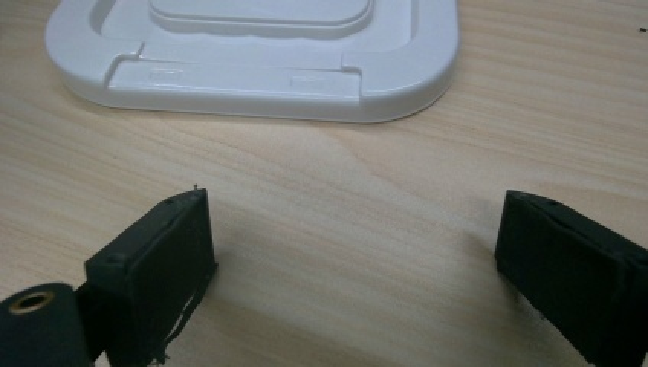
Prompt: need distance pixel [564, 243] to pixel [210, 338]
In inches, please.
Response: 3.5 in

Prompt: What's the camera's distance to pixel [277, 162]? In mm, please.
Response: 117 mm

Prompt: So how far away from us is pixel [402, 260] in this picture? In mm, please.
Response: 100 mm

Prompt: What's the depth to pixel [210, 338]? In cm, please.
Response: 9.0 cm

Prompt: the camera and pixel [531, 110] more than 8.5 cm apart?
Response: yes

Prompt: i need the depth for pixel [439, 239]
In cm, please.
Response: 10.3 cm

